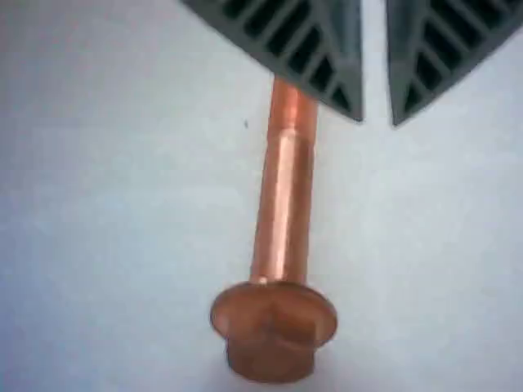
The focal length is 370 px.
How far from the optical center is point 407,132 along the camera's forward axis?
0.150 meters

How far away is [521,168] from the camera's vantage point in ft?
0.472

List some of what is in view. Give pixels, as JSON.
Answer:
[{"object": "copper bolt", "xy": [283, 245]}]
